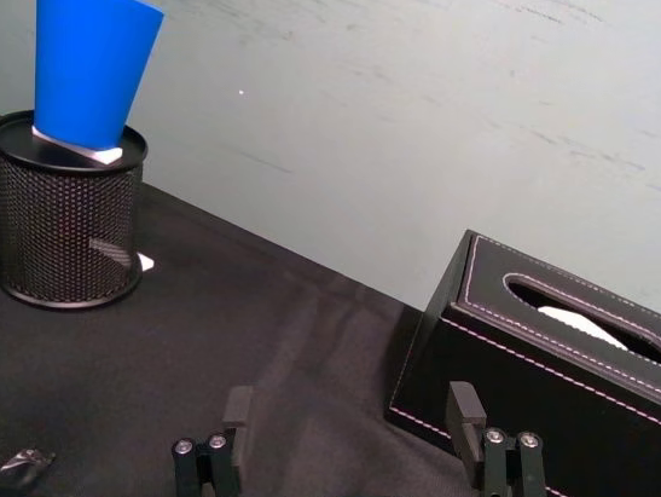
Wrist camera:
Query: Give me the depth of pixel (261,181). Use a full sentence.
Result: Looking through the camera, pixel (261,181) is about 75.2 centimetres away.
Query: Estimate the true distance between pixel (448,32) and pixel (618,100). Use a full sentence.
Result: Pixel (618,100) lies at a distance from pixel (448,32) of about 21.9 centimetres.
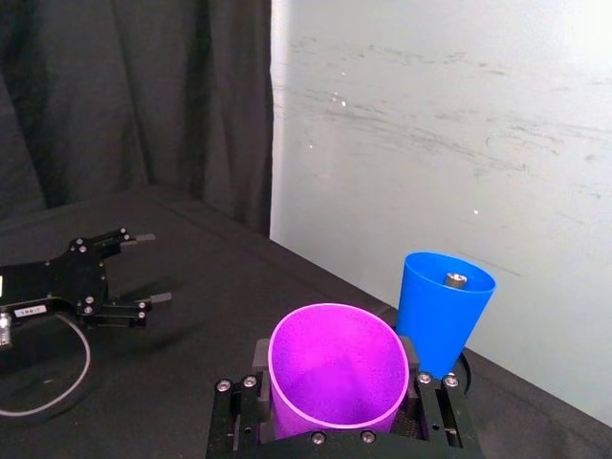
Query: Give me the depth of pixel (250,307). Use a full sentence.
Result: Looking through the camera, pixel (250,307) is about 49.2 centimetres away.
Query: Estimate the true distance between pixel (320,31) and pixel (355,56). Use a full sentence.
Result: Pixel (355,56) lies at a distance from pixel (320,31) of about 10.1 centimetres.
